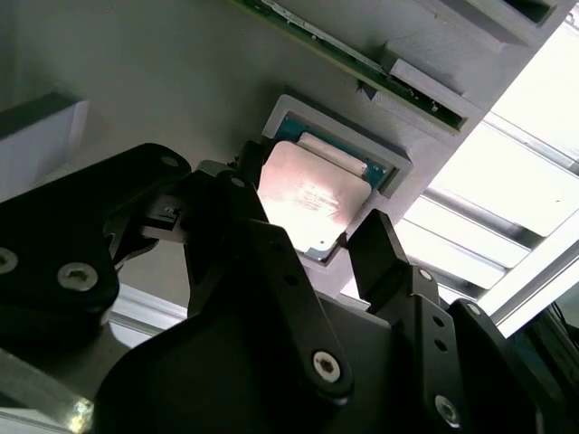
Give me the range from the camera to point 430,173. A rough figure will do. about 153 millimeters
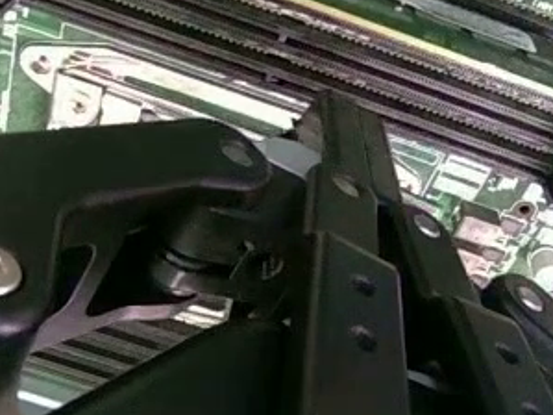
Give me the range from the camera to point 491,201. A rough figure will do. about 186 millimeters
